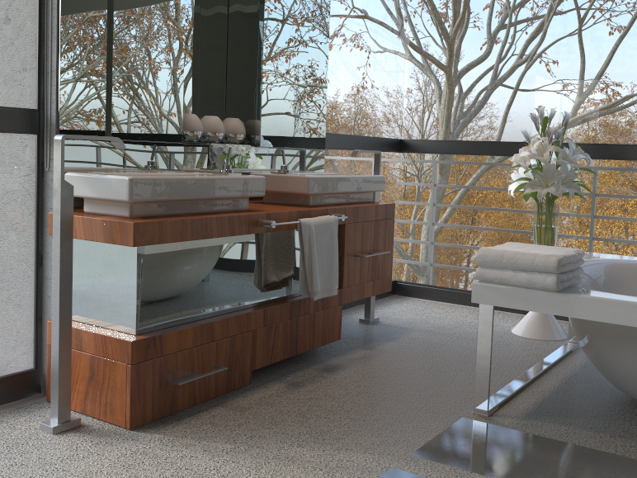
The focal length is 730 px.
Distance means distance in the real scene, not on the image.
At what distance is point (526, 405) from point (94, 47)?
2181 millimetres

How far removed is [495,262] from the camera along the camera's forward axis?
268 centimetres

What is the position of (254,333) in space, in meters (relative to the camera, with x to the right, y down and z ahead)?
(-0.26, 0.39, 3.03)

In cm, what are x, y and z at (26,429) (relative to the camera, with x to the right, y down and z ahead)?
(-98, 64, 249)

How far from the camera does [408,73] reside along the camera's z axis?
7.50 metres

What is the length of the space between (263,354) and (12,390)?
3.18 feet

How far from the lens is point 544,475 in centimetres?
227

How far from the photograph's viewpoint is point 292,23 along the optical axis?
378 cm

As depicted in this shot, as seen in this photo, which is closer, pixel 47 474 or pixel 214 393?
pixel 47 474

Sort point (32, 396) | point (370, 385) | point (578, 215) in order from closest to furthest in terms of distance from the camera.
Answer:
point (32, 396) → point (370, 385) → point (578, 215)

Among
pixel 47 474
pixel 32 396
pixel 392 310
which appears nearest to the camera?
pixel 47 474

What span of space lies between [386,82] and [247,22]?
366 cm

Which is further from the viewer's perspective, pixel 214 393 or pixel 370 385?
pixel 370 385

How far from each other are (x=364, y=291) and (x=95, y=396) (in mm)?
1572

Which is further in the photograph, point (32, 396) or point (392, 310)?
point (392, 310)

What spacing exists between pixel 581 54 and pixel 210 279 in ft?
46.9

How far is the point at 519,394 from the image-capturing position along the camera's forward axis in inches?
120

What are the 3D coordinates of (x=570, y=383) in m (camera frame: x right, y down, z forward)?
(1.10, 0.63, 3.21)

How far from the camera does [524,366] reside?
3459mm

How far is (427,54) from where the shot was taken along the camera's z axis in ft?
52.3

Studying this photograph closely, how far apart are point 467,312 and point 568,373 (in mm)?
1284

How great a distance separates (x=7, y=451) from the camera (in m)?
2.31

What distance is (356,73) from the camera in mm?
6549
